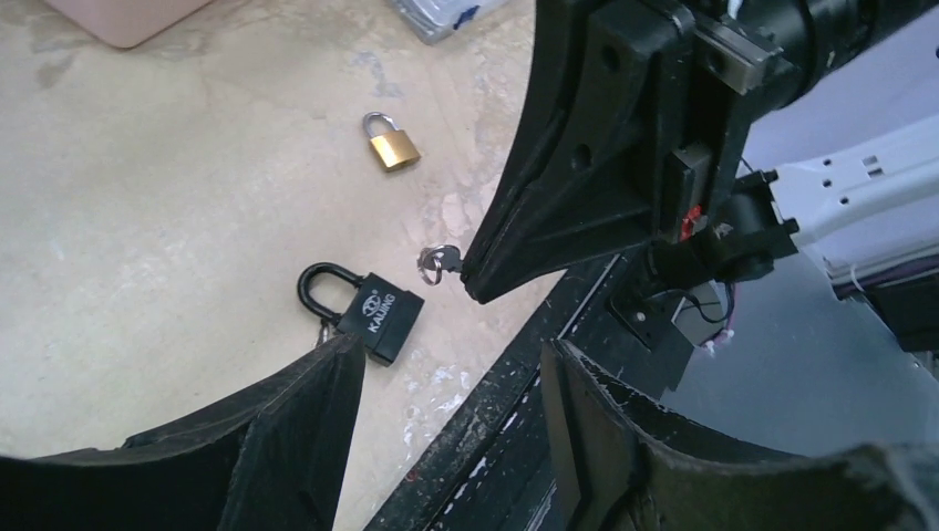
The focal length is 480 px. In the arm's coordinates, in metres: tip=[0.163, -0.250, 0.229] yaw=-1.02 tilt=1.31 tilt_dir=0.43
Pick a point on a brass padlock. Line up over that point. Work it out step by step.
Brass padlock: at (391, 144)
Going straight down, the gripper lands at: (330, 427)
Offset right in the image ≈ 0.020 m
Offset up in the image ≈ 0.237 m
Image right, in the arm's axes = (cos(yaw), sin(yaw)) = (cos(-1.02), sin(-1.02)) = (0.523, -0.852)
Image up, in the arm's axes = (-sin(yaw), cos(yaw)) = (0.852, 0.523)
Move = offset right * image right + offset up * image up = 0.020 * (0.523, -0.852) + 0.237 * (0.852, 0.523) = (0.212, 0.107) m
New position = tip + move = (0.163, -0.250) + (0.212, 0.107) = (0.375, -0.143) m
Length of the move = sqrt(0.212^2 + 0.107^2) = 0.237 m
Lined up already (within 0.02 m)? 0.237 >= 0.02, so no
